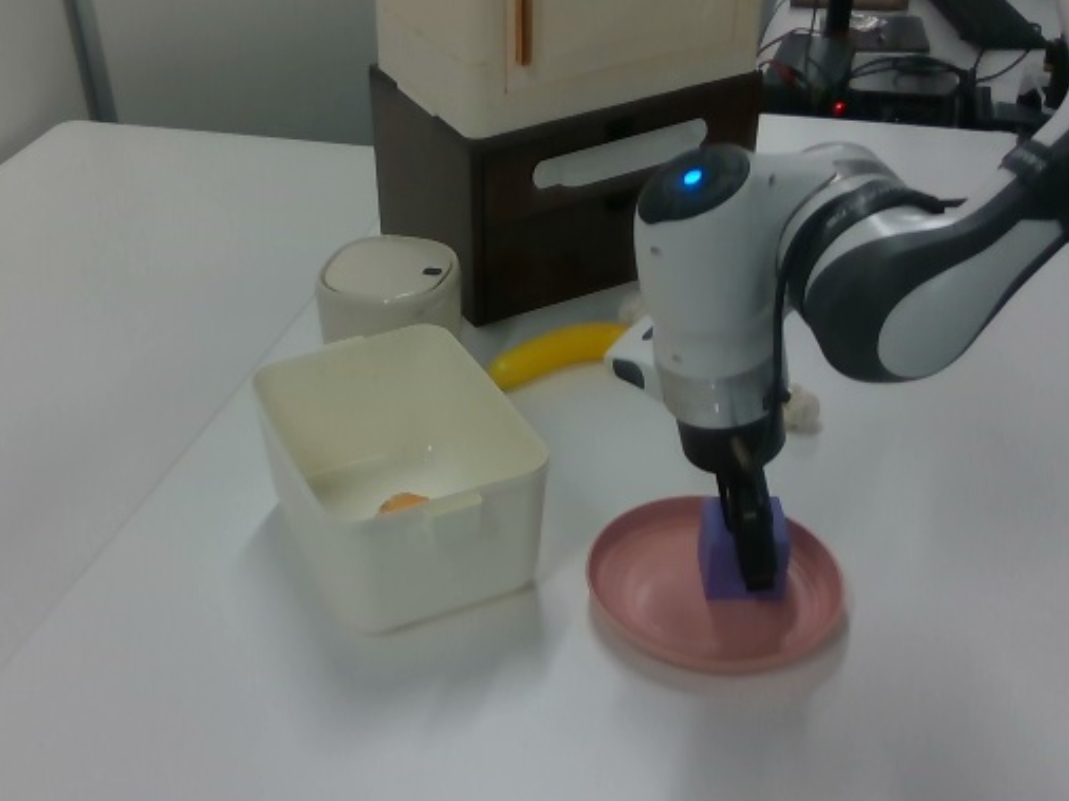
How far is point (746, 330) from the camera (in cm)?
82.9
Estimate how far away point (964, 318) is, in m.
0.74
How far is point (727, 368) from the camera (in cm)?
84.4
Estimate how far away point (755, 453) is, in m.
0.90
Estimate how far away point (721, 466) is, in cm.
91.4
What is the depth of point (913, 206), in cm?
77.4
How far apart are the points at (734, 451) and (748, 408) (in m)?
0.04
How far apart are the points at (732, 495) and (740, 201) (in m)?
0.24
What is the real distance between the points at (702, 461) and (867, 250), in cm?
22.2
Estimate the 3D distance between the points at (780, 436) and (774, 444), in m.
0.009
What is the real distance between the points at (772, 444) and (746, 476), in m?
0.03
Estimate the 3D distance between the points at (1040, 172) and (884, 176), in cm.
10.4
